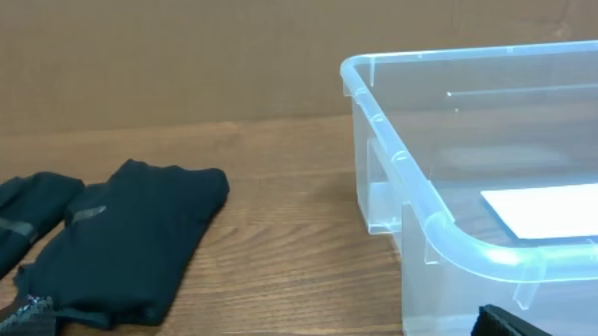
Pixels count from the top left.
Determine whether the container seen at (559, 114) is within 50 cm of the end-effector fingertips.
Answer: yes
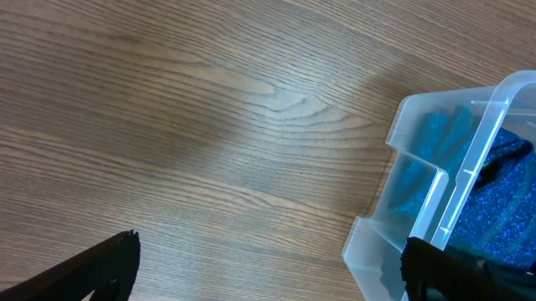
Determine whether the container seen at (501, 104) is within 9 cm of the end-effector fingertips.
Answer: no
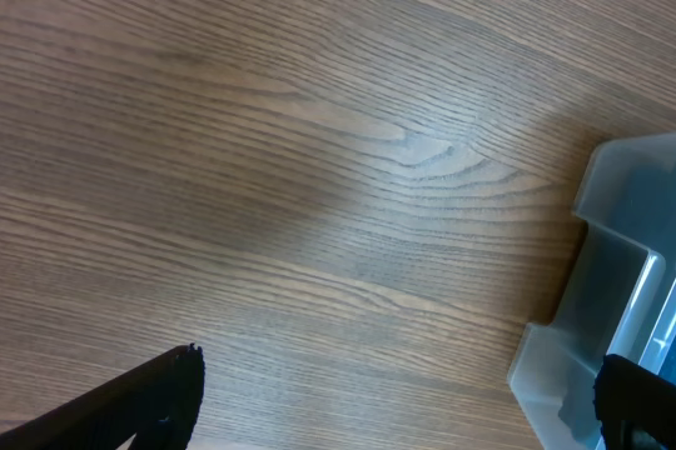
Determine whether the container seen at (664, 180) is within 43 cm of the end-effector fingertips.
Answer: yes
